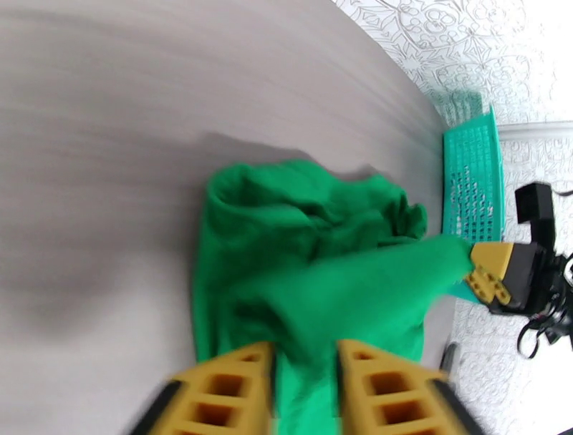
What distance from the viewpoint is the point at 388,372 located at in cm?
6.7

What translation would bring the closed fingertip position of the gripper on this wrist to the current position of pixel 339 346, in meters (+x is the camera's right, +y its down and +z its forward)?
(0.011, -0.008, -0.006)

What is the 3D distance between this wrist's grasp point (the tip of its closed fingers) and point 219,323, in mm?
55

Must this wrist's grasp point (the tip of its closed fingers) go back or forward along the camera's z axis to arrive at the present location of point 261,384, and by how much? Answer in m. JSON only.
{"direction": "back", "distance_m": 0.026}

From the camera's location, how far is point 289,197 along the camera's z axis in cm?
16.5

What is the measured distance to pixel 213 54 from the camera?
13.8 cm

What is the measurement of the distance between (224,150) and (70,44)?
9.6cm

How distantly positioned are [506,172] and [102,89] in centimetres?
75.7

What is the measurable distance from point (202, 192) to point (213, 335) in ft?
0.222

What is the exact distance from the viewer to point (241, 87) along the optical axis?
0.499 ft

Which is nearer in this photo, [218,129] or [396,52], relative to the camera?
[218,129]

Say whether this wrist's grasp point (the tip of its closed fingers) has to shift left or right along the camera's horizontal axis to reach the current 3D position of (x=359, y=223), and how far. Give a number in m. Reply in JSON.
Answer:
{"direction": "right", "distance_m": 0.043}

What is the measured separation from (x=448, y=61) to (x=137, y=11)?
14.65 inches

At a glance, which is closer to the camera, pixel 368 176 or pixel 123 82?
pixel 123 82

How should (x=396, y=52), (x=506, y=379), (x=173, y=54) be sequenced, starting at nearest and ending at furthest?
(x=173, y=54), (x=396, y=52), (x=506, y=379)

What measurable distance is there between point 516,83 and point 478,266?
322mm

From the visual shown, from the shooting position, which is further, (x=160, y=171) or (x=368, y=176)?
(x=368, y=176)

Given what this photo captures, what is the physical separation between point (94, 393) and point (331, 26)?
308 millimetres

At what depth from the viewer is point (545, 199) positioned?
0.764 feet

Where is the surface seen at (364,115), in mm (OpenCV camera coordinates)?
(65, -91, 265)

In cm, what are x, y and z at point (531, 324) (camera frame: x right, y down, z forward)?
(22.6, 10.6, 19.9)

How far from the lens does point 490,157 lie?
0.406 m

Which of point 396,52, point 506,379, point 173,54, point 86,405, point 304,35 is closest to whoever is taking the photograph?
point 86,405

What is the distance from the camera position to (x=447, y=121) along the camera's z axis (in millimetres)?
528

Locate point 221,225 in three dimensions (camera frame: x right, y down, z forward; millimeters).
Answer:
(-34, 5, 136)

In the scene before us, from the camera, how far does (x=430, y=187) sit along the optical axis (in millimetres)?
439

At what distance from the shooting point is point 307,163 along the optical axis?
186 millimetres
